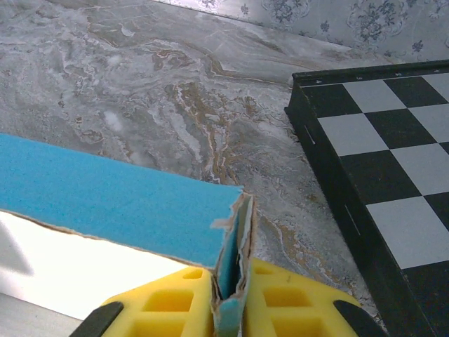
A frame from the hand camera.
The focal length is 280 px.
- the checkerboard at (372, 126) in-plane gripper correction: 11 cm right / 1 cm up
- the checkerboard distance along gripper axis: 13 cm
